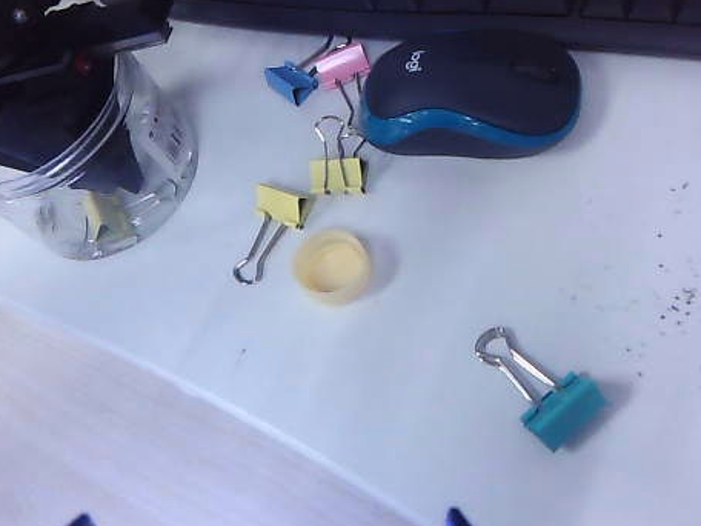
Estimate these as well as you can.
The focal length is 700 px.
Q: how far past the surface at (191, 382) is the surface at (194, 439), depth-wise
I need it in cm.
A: Roughly 5.3 cm farther from the camera.
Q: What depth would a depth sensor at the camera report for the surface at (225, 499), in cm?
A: Roughly 33.8 cm from the viewpoint.
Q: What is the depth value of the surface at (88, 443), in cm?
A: The depth is 37.6 cm.
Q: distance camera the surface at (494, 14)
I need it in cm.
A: Approximately 32.5 cm.
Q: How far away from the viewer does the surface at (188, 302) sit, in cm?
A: Its depth is about 32.6 cm.
